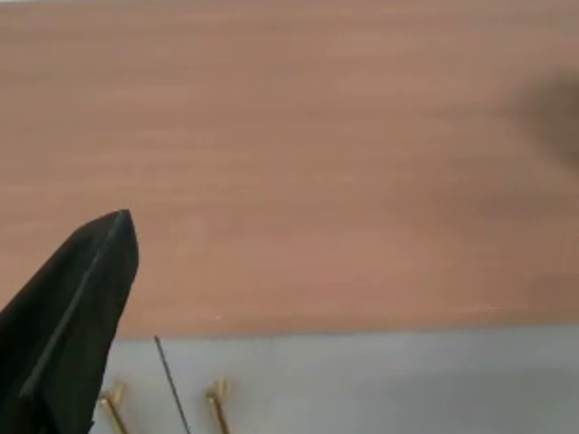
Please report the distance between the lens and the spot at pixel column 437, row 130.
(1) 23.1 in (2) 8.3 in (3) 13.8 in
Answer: 1
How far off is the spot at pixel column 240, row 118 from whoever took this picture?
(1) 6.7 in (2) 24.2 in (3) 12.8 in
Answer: 2
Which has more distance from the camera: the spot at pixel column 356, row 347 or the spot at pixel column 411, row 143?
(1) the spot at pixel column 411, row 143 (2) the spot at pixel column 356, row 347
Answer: 1
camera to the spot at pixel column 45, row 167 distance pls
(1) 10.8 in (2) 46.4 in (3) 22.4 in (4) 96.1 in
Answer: 3
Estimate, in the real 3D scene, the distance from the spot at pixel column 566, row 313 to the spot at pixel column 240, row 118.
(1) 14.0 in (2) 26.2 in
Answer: 1
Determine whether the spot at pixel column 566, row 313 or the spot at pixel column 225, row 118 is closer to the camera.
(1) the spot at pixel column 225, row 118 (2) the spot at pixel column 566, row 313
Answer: 2
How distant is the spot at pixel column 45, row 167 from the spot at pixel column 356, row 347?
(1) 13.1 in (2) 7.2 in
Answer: 1
